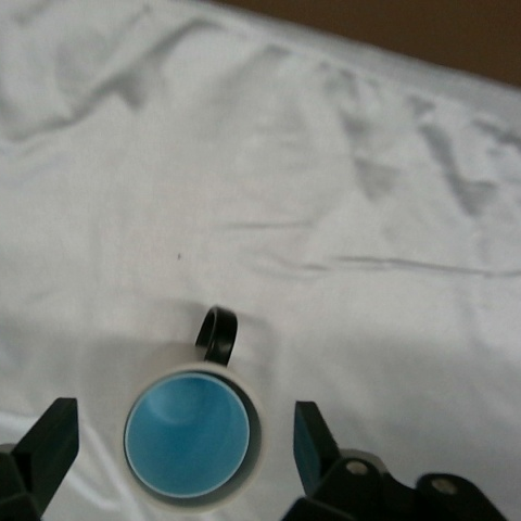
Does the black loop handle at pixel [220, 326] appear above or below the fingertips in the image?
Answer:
In the image, the black loop handle at pixel [220, 326] is above the fingertips.
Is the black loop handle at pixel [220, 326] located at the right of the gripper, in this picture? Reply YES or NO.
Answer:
YES
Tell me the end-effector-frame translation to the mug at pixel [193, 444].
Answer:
The gripper should go 0.1 inches left, 2.8 inches down and 4.6 inches forward.
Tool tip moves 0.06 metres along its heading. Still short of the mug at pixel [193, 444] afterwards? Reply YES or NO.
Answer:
YES
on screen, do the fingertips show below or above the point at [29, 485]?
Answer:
The fingertips appear above the point at [29, 485] in the picture.
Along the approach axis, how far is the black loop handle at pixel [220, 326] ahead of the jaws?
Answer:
4.2 inches or so.
